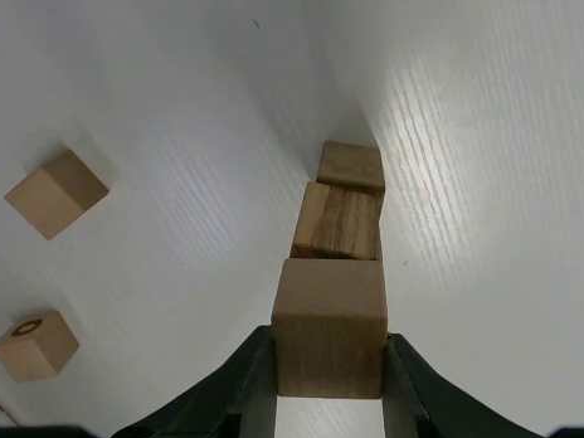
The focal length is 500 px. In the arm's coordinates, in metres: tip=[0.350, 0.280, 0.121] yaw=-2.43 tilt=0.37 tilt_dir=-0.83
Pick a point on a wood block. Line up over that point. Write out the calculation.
Wood block: at (61, 190)
Where the gripper would land: (328, 338)
Error right in the picture ≈ -0.134 m
Error up in the picture ≈ 0.009 m
Picture right, in the arm's axes = (cos(yaw), sin(yaw)) = (cos(-2.43), sin(-2.43)) = (-0.757, -0.653)
Picture up, in the arm's axes = (-sin(yaw), cos(yaw)) = (0.653, -0.757)
Move = error right × picture right + error up × picture up = -0.134 × (-0.757, -0.653) + 0.009 × (0.653, -0.757) = (0.107, 0.081) m
New position = tip + move = (0.350, 0.280) + (0.107, 0.081) = (0.457, 0.361) m
Length of the move = √(0.107² + 0.081²) = 0.134 m
Lined up before the move (within 0.02 m)? 0.134 ≥ 0.02, so no
